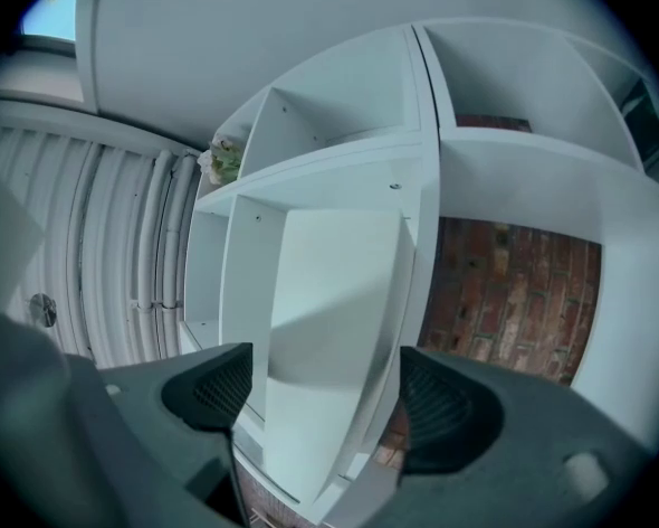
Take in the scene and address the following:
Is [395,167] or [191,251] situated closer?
[395,167]

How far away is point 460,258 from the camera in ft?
1.189

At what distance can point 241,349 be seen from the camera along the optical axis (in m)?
0.075

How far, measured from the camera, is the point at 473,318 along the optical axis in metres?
0.339

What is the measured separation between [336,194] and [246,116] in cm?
47.9

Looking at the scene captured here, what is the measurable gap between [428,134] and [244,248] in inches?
14.25

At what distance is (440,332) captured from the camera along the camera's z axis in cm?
37.5

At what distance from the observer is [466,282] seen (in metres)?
0.354

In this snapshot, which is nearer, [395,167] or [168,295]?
[395,167]

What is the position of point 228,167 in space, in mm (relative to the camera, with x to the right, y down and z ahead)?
(-319, -307, 439)

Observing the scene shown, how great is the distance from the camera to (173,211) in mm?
836

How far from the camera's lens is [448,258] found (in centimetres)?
37.7

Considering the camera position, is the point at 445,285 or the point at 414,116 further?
the point at 445,285

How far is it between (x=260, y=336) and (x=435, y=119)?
516mm

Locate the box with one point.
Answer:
(333,346)

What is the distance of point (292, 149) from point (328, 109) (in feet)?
0.516

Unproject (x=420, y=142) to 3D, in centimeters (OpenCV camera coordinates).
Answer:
(8.9, -11.6, 13.0)

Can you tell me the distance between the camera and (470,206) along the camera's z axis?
0.780 ft

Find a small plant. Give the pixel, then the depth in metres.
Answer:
(223, 159), 0.419 metres
